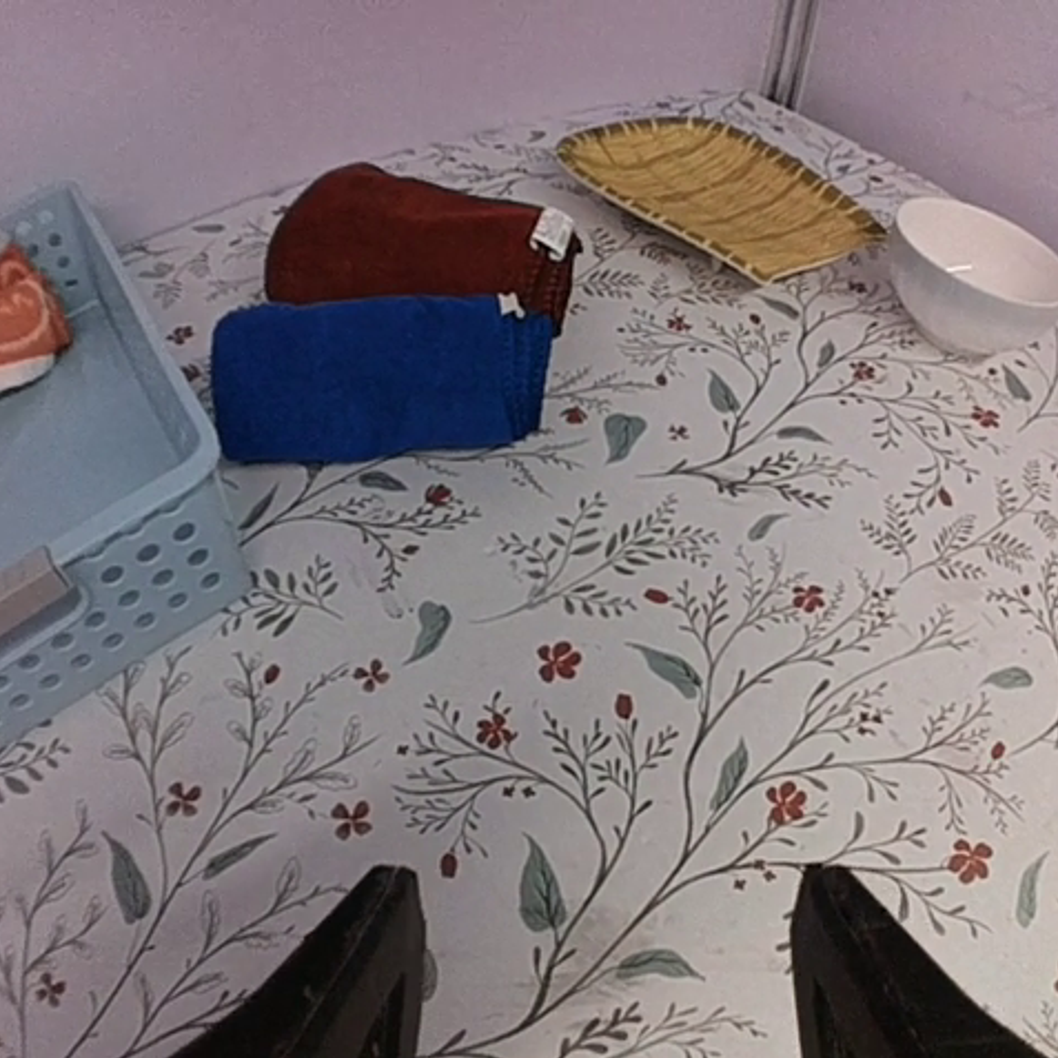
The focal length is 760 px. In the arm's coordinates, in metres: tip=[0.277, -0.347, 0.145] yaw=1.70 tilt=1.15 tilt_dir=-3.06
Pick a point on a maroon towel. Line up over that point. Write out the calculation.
Maroon towel: pixel (364, 234)
Where the gripper would land: (561, 986)
Gap right in the image ≈ -0.113 m
Gap up in the image ≈ 0.307 m
Image right, in the arm's axes = (cos(yaw), sin(yaw)) = (cos(1.70), sin(1.70)) = (-0.129, 0.992)
Image up, in the arm's axes = (-sin(yaw), cos(yaw)) = (-0.992, -0.129)
Move = gap right * image right + gap up * image up = -0.113 * (-0.129, 0.992) + 0.307 * (-0.992, -0.129) = (-0.290, -0.152) m
New position = tip + move = (0.277, -0.347) + (-0.290, -0.152) = (-0.013, -0.499) m
Length of the move = sqrt((-0.290)^2 + (-0.152)^2) = 0.327 m
Lined up already (within 0.02 m)? 0.327 >= 0.02, so no
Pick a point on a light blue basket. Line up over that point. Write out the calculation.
Light blue basket: pixel (138, 553)
Where the gripper would land: (561, 986)
Gap right in the image ≈ -0.143 m
Gap up in the image ≈ 0.107 m
Image right, in the arm's axes = (cos(yaw), sin(yaw)) = (cos(1.70), sin(1.70)) = (-0.129, 0.992)
Image up, in the arm's axes = (-sin(yaw), cos(yaw)) = (-0.992, -0.129)
Move = gap right * image right + gap up * image up = -0.143 * (-0.129, 0.992) + 0.107 * (-0.992, -0.129) = (-0.088, -0.156) m
New position = tip + move = (0.277, -0.347) + (-0.088, -0.156) = (0.189, -0.503) m
Length of the move = sqrt((-0.088)^2 + (-0.156)^2) = 0.179 m
Lined up already (within 0.02 m)? 0.179 >= 0.02, so no
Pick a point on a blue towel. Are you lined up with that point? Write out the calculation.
Blue towel: pixel (355, 378)
Where the gripper would land: (561, 986)
Gap right in the image ≈ -0.094 m
Gap up in the image ≈ 0.212 m
Image right, in the arm's axes = (cos(yaw), sin(yaw)) = (cos(1.70), sin(1.70)) = (-0.129, 0.992)
Image up, in the arm's axes = (-sin(yaw), cos(yaw)) = (-0.992, -0.129)
Move = gap right * image right + gap up * image up = -0.094 * (-0.129, 0.992) + 0.212 * (-0.992, -0.129) = (-0.198, -0.121) m
New position = tip + move = (0.277, -0.347) + (-0.198, -0.121) = (0.079, -0.468) m
Length of the move = sqrt((-0.198)^2 + (-0.121)^2) = 0.232 m
Lined up (within 0.02 m)? 0.232 >= 0.02, so no
